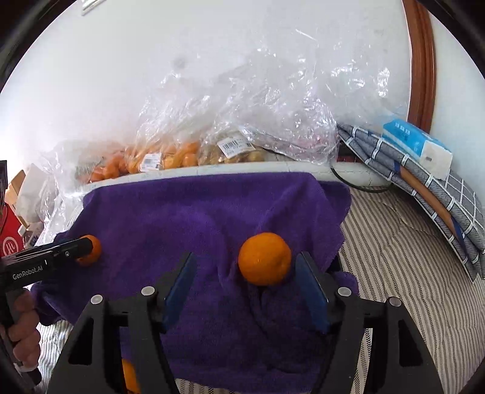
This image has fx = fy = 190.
The small fruit at (265, 256) is at a depth of 5.4 inches.
The small fruit at (265, 256) has a width of 1.7 inches.
The depth of the purple towel at (239, 335) is 4.7 inches.
